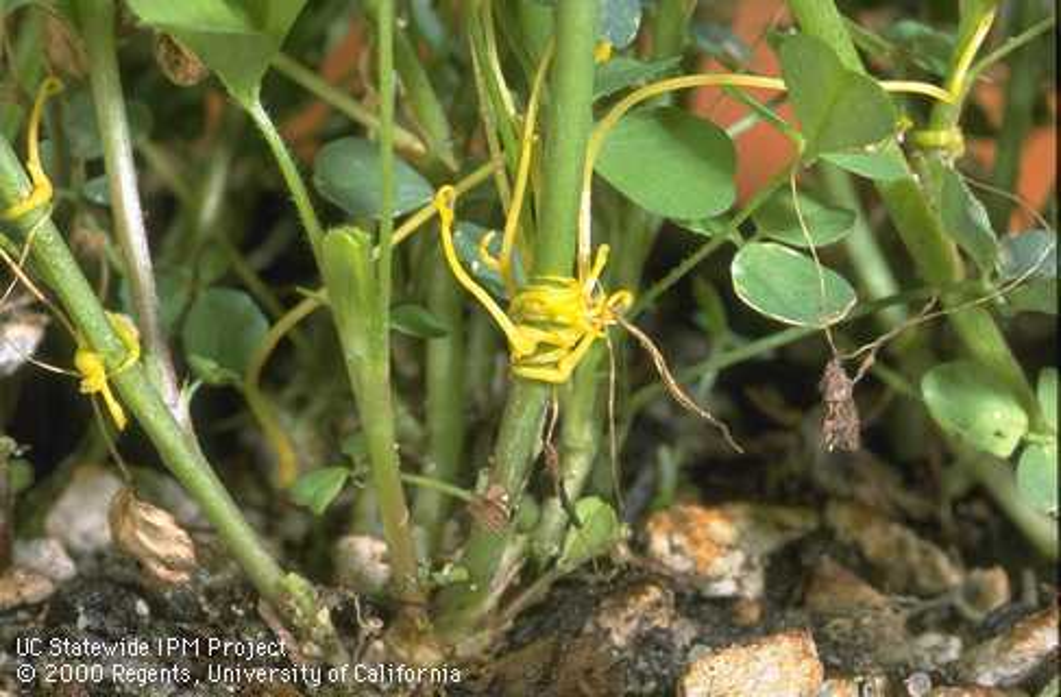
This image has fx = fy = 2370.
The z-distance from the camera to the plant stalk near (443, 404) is 0.206 m.
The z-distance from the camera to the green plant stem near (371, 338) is 0.176 m.
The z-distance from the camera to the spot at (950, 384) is 0.204 m.
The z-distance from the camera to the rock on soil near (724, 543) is 0.215 m.
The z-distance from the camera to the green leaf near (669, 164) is 0.179 m.
